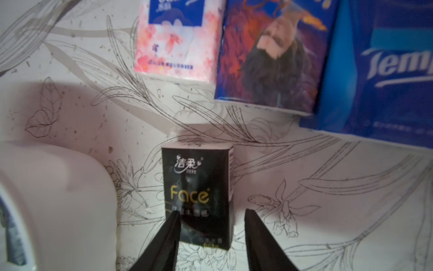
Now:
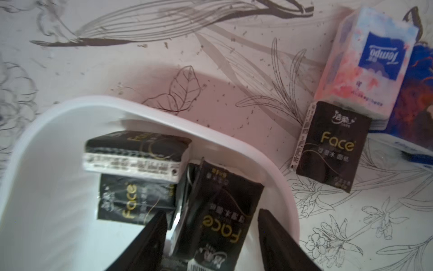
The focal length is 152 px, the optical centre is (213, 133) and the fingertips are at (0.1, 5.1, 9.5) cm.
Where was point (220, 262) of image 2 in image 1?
out of view
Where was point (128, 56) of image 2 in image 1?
[8, 84]
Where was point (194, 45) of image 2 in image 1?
[46, 55]
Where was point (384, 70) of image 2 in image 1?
[183, 16]
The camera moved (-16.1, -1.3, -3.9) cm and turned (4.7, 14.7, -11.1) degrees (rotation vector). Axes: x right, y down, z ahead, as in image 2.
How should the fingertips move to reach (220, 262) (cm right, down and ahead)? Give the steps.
In image 1: out of view, so can't triangulate
Estimated depth: about 10.0 cm
Right of the camera: about 0.5 cm
Down from the camera: about 7.9 cm
From the fingertips = (right, down, depth) - fingertips = (0.5, 7.9, 10.0) - (0.1, 5.1, 9.5) = (0.4, 2.8, 0.5) cm
Between the fingers? no
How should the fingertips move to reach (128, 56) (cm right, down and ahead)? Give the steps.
In image 1: (8, 84)
Lens distortion: small
With the camera's turn undone = (8, 84) rotated by (-4.7, -14.7, 11.1) degrees = (-124, 13)
Parallax in x = -124 - 128 = -252 px
Pixels from centre = -124 - 213 = -337 px
Depth = (focal length * move right - pixels from centre * move ahead) / parallax = (152 * (-16.1) - (-337) * (-3.9)) / (-252) = (-2447.2 - 1314.3) / (-252) = -3761.5 / (-252) = 14.9 cm
Right of the camera: about -8.3 cm
Down from the camera: about -7.0 cm
From the fingertips = (right, down, depth) - fingertips = (-8.3, -7.0, 14.9) - (0.1, 5.1, 9.5) = (-8.4, -12.1, 5.4) cm
Between the fingers? no
